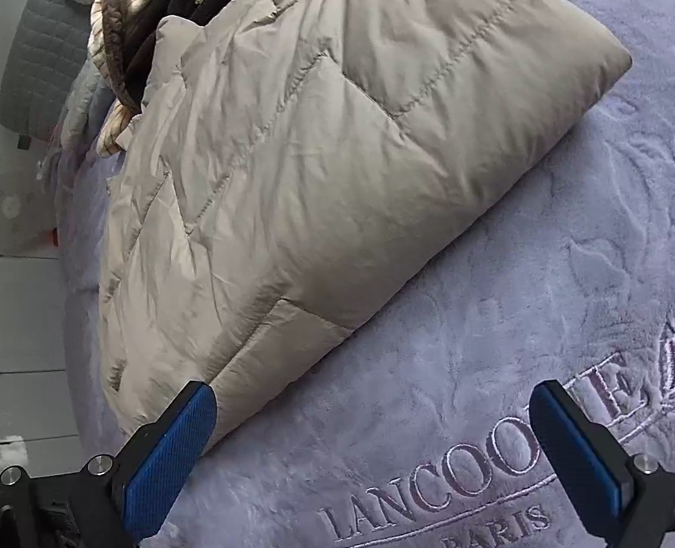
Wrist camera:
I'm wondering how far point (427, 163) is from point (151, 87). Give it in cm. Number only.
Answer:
28.4
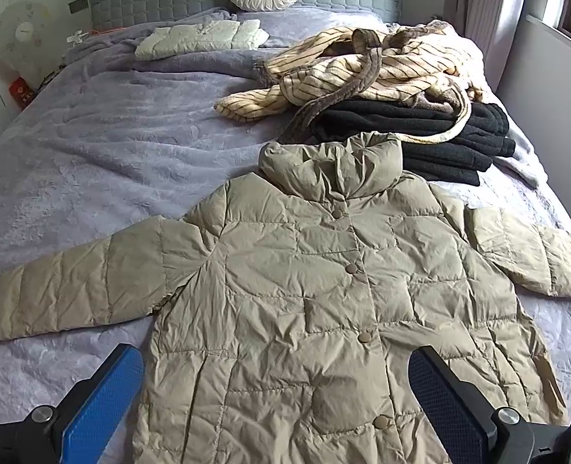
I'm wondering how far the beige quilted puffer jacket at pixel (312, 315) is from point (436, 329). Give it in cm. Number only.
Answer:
18.9
